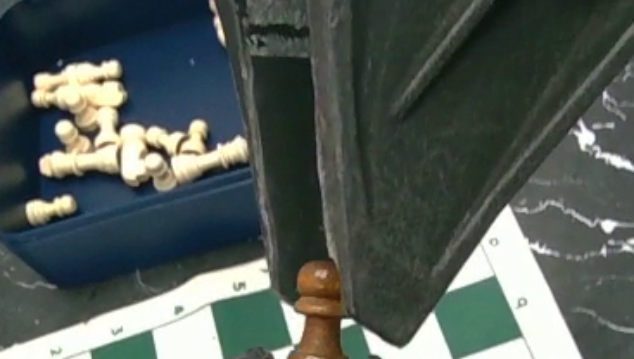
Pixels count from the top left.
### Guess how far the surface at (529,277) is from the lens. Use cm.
Around 37.7 cm

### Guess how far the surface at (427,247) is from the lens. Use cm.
Around 12.1 cm

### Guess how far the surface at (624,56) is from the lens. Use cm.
Around 12.1 cm

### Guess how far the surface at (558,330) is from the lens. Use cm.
Around 35.8 cm

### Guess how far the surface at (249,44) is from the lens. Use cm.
Around 15.5 cm

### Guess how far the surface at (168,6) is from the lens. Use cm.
Around 52.1 cm

